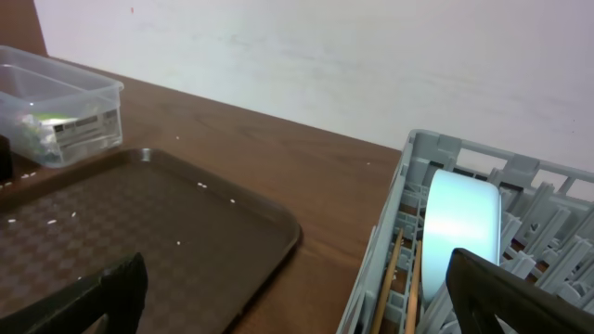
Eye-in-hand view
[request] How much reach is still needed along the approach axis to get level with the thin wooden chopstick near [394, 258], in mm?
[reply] Approximately 178 millimeters.
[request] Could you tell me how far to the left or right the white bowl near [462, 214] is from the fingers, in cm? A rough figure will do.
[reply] 13 centimeters right, more or less.
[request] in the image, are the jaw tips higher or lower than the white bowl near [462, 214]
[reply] In the image, the jaw tips appear lower than the white bowl near [462, 214].
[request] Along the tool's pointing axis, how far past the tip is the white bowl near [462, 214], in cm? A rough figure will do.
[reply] Looks like 12 centimeters.
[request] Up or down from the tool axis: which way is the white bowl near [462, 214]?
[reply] Move down.
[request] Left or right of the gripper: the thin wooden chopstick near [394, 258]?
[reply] Right.
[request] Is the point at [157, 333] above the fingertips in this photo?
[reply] No.
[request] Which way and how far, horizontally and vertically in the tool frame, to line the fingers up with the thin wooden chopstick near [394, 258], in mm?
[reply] Move 105 millimeters right and 150 millimeters down.
